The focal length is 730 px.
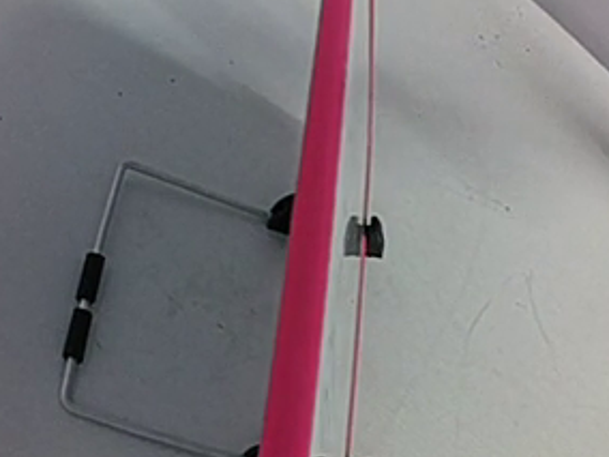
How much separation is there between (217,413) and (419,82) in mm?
350

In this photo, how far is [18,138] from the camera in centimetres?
40.6

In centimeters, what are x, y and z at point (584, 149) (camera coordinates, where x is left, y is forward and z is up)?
(-27.3, 67.3, 7.6)

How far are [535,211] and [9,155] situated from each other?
0.41m

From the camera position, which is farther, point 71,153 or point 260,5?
point 260,5

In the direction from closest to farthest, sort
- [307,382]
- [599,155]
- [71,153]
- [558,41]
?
[307,382] < [71,153] < [599,155] < [558,41]

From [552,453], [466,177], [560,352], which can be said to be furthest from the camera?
[466,177]

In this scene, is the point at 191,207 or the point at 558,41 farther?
the point at 558,41

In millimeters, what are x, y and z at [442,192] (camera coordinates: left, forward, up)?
(-104, 544, 27)

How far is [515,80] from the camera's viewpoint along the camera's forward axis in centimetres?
68.3

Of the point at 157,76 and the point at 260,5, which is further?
the point at 260,5

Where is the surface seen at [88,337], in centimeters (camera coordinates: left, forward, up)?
(11.1, 36.4, -5.7)

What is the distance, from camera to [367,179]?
0.52m

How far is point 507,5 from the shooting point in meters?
0.76

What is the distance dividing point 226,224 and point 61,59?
15.5 cm

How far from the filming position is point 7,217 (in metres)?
0.38

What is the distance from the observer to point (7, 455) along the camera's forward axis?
0.31 meters

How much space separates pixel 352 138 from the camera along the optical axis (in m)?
0.53

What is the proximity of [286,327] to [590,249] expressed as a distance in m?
0.55

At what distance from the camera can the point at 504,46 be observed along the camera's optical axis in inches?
27.92

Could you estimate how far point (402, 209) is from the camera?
516 mm

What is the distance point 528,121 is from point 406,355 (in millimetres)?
306

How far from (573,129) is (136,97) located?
439mm
